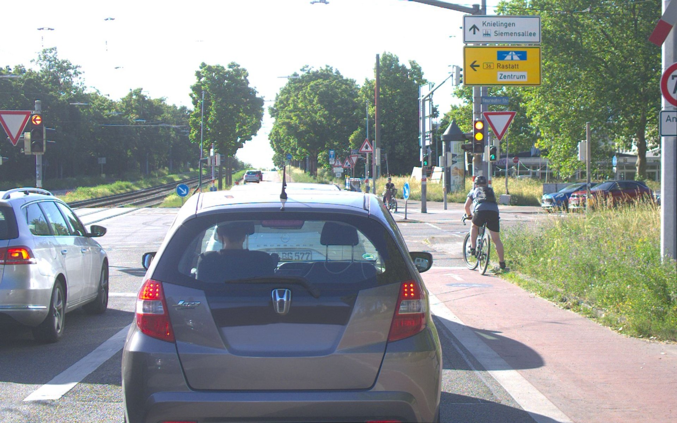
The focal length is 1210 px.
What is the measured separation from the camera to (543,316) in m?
14.7

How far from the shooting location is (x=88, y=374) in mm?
9755

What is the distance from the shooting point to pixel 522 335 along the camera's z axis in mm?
12798

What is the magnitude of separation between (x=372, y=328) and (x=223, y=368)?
2.50 ft

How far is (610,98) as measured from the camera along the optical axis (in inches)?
2938

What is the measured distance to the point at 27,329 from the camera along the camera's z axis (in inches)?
466

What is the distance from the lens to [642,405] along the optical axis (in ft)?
28.5

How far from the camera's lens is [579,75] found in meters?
74.9

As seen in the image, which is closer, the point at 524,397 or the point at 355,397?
the point at 355,397

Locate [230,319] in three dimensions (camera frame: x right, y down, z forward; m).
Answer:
(-0.50, 0.52, 5.65)

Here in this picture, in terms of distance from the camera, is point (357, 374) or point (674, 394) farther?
point (674, 394)

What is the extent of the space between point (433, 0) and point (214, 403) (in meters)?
24.4

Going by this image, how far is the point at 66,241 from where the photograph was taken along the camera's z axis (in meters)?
12.1

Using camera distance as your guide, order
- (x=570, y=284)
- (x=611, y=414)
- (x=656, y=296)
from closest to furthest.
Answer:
(x=611, y=414)
(x=656, y=296)
(x=570, y=284)

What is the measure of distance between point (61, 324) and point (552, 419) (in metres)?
5.40

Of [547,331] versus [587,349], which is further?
[547,331]

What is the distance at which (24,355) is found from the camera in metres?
11.0

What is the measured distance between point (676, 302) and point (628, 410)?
4863 millimetres

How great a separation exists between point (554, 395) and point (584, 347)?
2.84m

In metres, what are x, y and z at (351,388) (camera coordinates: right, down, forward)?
(0.07, 0.89, 5.95)

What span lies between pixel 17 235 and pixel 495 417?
5021 millimetres

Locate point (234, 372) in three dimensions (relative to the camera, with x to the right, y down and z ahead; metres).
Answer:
(-0.50, 0.80, 5.87)

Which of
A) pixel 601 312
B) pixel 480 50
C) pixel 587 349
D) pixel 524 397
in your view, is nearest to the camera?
pixel 524 397
